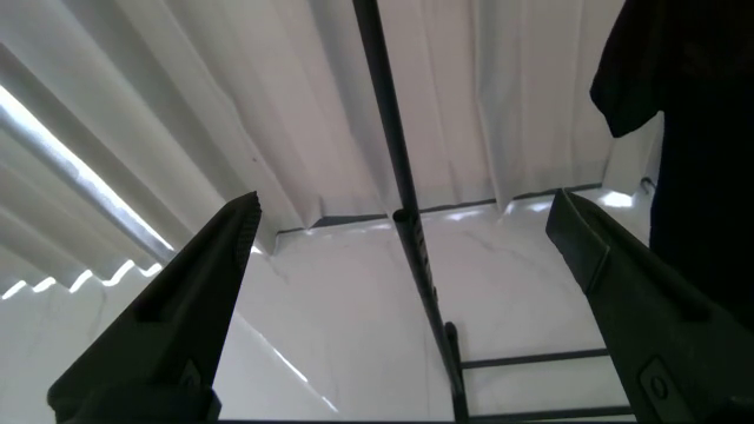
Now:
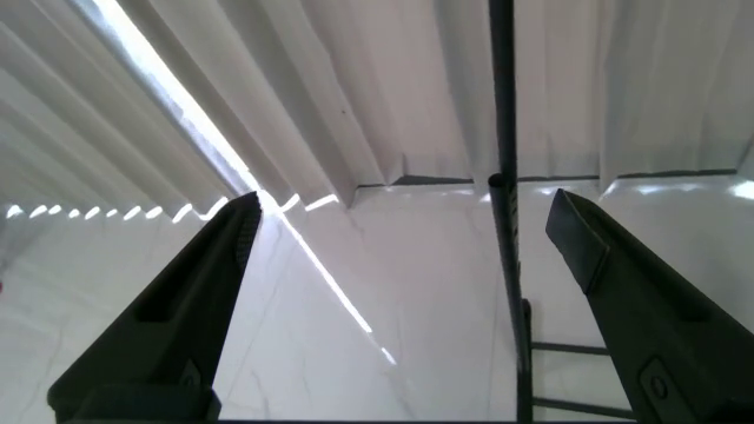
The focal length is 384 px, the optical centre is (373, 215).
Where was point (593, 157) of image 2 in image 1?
[488, 182]
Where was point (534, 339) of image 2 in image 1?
[463, 360]
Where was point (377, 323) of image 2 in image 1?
[312, 371]
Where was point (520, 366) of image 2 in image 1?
[453, 388]
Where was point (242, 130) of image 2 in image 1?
[145, 186]
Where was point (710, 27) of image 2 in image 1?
[561, 70]
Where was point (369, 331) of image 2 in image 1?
[306, 381]
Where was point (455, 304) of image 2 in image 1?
[385, 337]
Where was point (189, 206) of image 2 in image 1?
[88, 273]
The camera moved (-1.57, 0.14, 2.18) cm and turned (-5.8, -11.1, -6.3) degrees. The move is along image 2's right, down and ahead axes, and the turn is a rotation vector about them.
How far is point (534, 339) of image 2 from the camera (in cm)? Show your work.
Same point in image 1: (463, 360)
Lens distortion: small
Corrected for the turn = (463, 360) rotated by (5.8, 11.1, 6.3) degrees = (526, 338)
Shift in x = 526 - 534 = -8 px, too small to triangulate
Depth by eye ≈ 103.1 cm
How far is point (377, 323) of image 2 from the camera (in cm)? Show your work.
Same point in image 1: (312, 371)
Lens distortion: small
Corrected for the turn = (312, 371) rotated by (5.8, 11.1, 6.3) degrees = (374, 322)
Shift in x = 374 - 377 = -3 px, too small to triangulate
Depth by eye ≈ 120.6 cm
